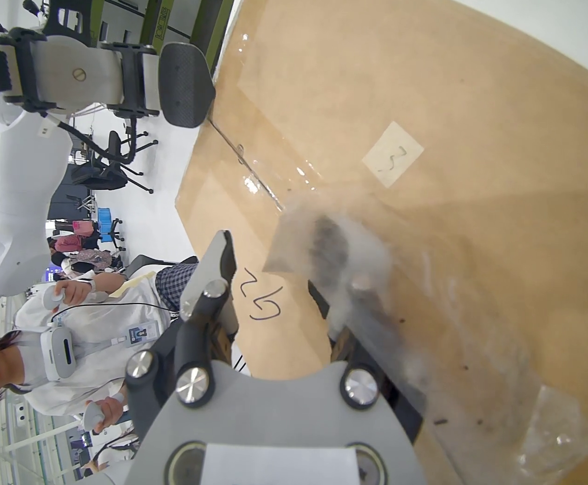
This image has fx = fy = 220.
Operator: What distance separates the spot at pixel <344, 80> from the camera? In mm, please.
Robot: 102 mm.
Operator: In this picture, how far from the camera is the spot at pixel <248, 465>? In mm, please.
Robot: I'd estimate 46 mm.
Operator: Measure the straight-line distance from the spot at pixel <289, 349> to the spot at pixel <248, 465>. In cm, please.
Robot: My estimate is 11.2 cm.
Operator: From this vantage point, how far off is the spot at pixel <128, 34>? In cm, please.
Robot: Estimated at 111.6 cm.
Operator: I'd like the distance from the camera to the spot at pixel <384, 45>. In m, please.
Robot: The camera is 0.088 m from the spot at pixel <384, 45>.
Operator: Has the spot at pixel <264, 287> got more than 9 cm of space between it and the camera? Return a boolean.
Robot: True
